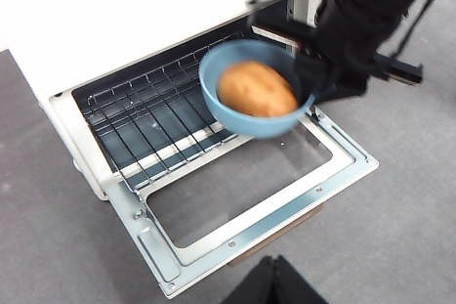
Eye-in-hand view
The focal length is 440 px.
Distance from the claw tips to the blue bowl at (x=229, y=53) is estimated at 42.5 cm.
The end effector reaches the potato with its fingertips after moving 2.4 cm to the left, 0.0 cm up and 36.8 cm forward.
